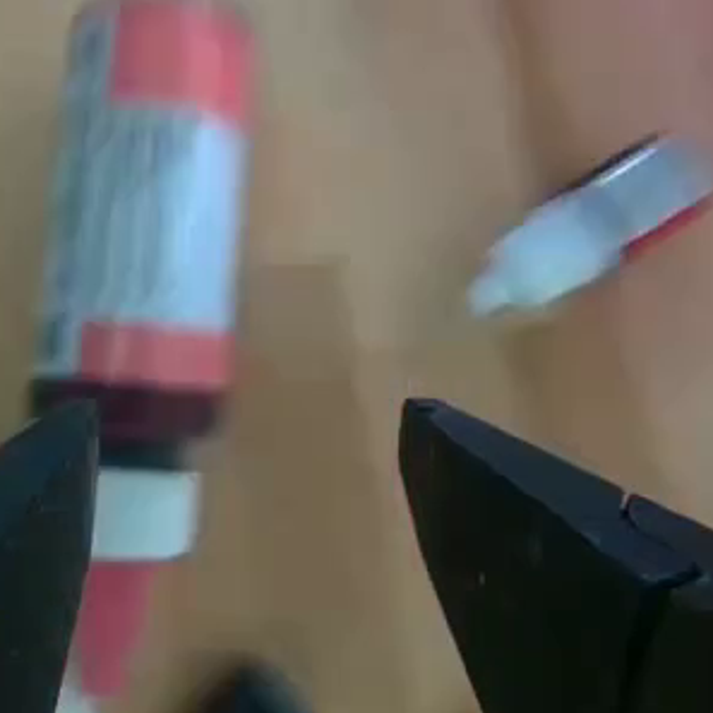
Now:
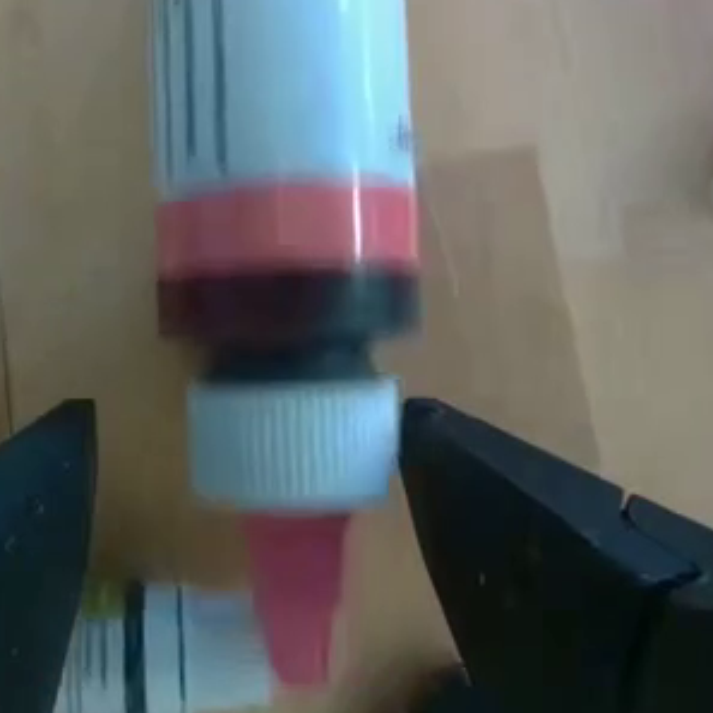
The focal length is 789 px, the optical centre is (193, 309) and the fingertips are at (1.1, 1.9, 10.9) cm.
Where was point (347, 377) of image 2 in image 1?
[165, 468]
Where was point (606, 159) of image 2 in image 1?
[394, 270]
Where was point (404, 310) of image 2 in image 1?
[210, 420]
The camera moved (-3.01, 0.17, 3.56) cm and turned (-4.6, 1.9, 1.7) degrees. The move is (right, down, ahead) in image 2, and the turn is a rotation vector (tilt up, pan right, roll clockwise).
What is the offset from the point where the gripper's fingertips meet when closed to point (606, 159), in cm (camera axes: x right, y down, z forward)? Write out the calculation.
In image 1: (394, 270)
Lens distortion: small
Without the rotation = (394, 270) rotated by (4.6, -1.9, -1.7) degrees = (366, 201)
Disparity in x = 366 − 606 = -240 px
Pixels from centre = 366 − 193 = 173 px
Depth = (focal length × move right − pixels from centre × move ahead) / disparity = (789 × (-3.01) − 173 × 3.56) / (-240) = (-2374.89 − 615.88) / (-240) = -2990.77 / (-240) = 12.5 cm
Right of the camera = (x − centre x) × depth / focal length = (606 − 193) × 12.5 / 789 = 6.5 cm
Down from the camera = (y − centre y) × depth / focal length = (159 − 309) × 12.5 / 789 = -2.4 cm
From the fingertips = (right, down, depth) − fingertips = (6.5, -2.4, 12.5) − (1.1, 1.9, 10.9) = (5.4, -4.3, 1.6) cm
Between the fingers? no
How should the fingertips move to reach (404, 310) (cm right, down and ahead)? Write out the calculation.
In image 1: (210, 420)
Lens distortion: small
Without the rotation = (210, 420) rotated by (4.6, -1.9, -1.7) degrees = (186, 356)
Disparity in x = 186 − 404 = -218 px
Pixels from centre = 186 − 193 = -7 px
Depth = (focal length × move right − pixels from centre × move ahead) / disparity = (789 × (-3.01) − (-7) × 3.56) / (-218) = (-2374.89 − (-24.92)) / (-218) = -2349.97 / (-218) = 10.8 cm
Right of the camera = (x − centre x) × depth / focal length = (404 − 193) × 10.8 / 789 = 2.9 cm
Down from the camera = (y − centre y) × depth / focal length = (310 − 309) × 10.8 / 789 = 0.0 cm
From the fingertips = (right, down, depth) − fingertips = (2.9, 0.0, 10.8) − (1.1, 1.9, 10.9) = (1.8, -1.9, -0.1) cm
Between the fingers? maybe
